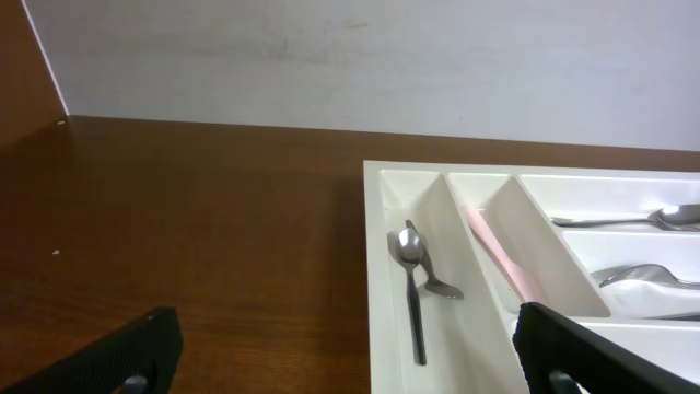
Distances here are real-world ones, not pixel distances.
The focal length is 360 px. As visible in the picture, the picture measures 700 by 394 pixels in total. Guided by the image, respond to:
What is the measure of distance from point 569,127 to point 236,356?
0.630m

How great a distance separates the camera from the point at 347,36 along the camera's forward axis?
56.5 cm

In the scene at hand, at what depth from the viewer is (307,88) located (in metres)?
0.614

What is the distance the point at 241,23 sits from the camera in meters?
0.566

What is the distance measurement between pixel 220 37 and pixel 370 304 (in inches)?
20.65

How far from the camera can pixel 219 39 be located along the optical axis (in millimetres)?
582

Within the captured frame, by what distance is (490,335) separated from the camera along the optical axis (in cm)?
25.3

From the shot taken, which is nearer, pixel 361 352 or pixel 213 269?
pixel 361 352

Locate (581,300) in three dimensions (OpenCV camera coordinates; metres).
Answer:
(0.182, 0.081, 0.278)

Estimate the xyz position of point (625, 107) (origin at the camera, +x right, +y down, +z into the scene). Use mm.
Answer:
(458, -150, 587)

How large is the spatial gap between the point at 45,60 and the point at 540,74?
851mm

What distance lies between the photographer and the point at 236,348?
27.2 cm

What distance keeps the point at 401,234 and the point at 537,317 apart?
0.273 m

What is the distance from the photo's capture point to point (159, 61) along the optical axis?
1.995 ft

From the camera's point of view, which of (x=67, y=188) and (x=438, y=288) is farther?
(x=67, y=188)

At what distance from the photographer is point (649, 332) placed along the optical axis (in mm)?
237

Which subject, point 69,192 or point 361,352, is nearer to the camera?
point 361,352

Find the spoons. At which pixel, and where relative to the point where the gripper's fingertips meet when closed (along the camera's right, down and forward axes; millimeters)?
[410, 245], offset (60, 14, 257)
